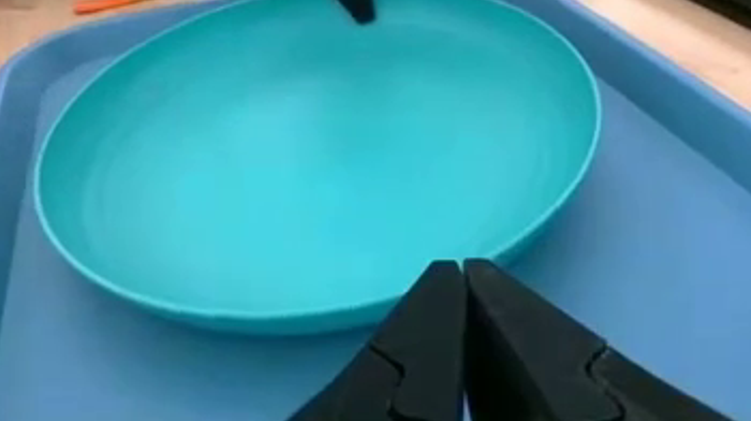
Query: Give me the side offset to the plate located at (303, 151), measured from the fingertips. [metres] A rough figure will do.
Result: 0.06m to the left
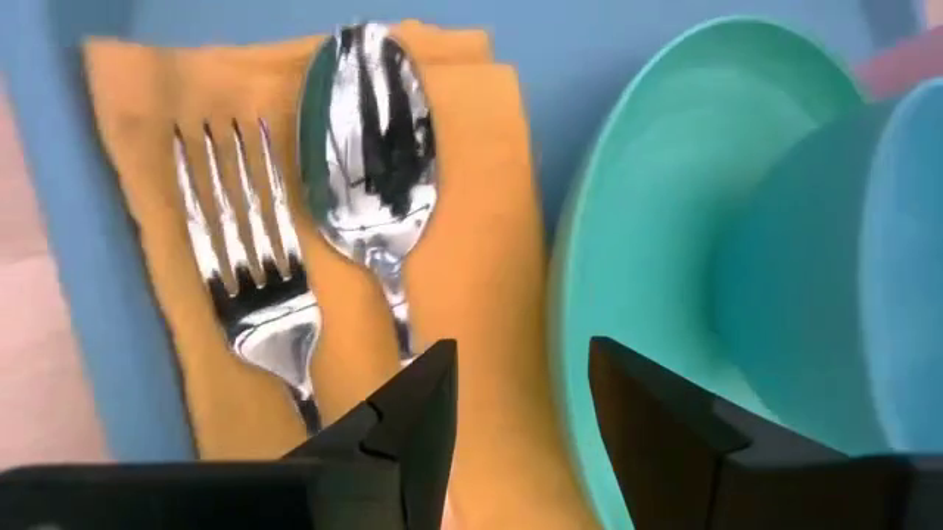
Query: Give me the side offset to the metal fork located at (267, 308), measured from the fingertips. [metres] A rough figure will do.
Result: 0.06m to the left
